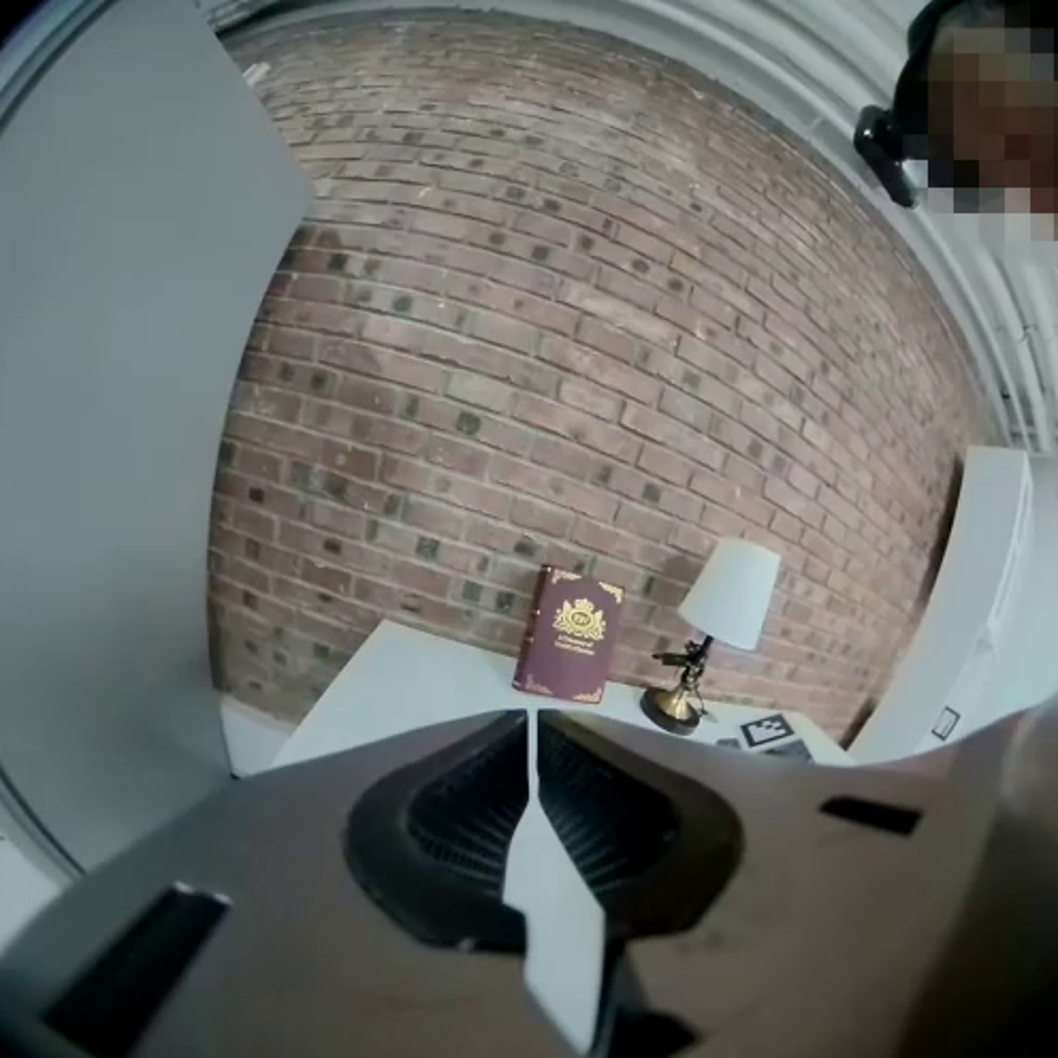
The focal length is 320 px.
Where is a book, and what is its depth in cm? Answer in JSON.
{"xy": [572, 623], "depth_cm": 55.0}
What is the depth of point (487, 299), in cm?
48.2
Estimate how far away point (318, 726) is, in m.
0.320
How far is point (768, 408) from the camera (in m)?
0.564
